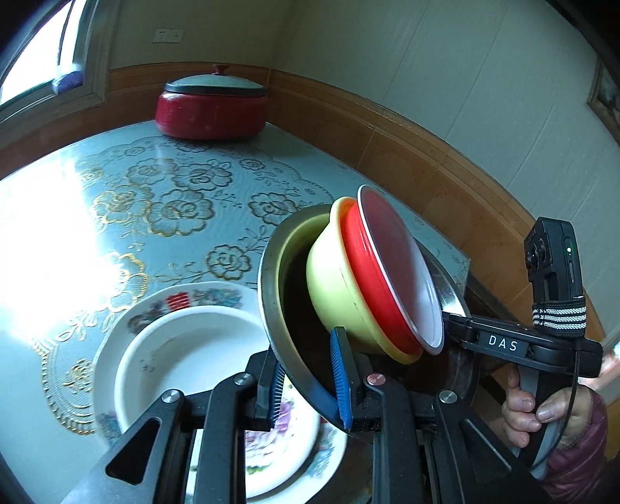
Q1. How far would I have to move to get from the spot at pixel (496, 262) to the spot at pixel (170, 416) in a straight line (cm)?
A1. 134.9 centimeters

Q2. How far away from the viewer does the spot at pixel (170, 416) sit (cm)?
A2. 5.6 centimeters

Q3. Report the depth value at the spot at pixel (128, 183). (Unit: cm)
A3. 31.8 centimeters

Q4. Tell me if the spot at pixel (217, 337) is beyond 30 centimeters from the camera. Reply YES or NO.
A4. NO

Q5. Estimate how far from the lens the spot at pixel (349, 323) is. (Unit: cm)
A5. 11.8 centimeters

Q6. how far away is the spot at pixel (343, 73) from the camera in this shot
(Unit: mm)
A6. 1047 millimeters

